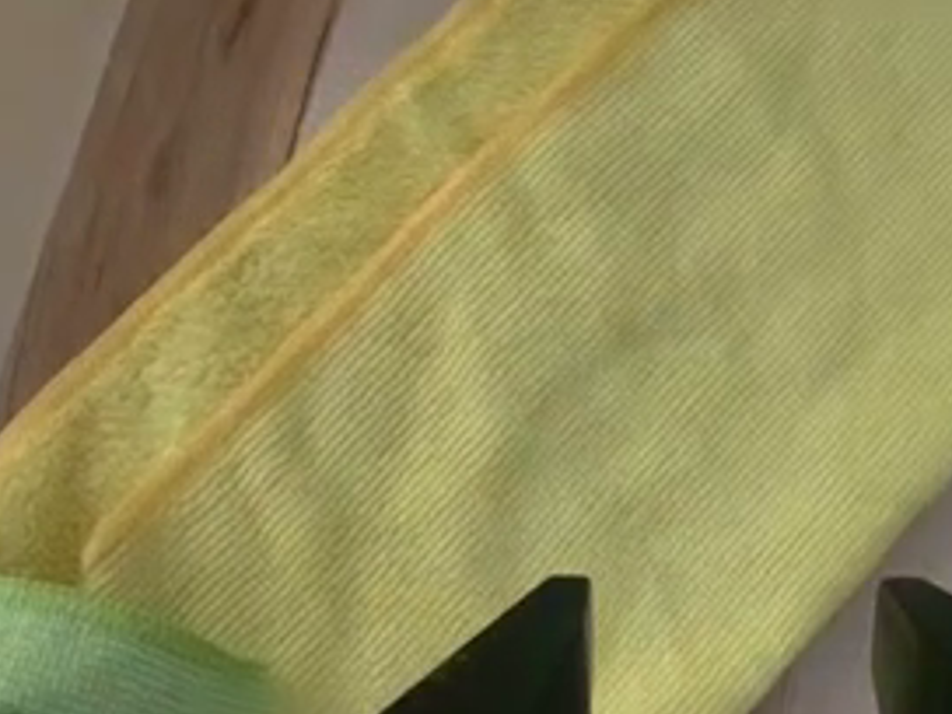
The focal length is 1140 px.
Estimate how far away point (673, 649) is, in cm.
26.5
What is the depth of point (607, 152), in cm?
27.0
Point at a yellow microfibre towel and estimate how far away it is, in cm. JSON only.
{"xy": [705, 292], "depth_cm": 27.2}
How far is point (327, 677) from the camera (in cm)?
24.9
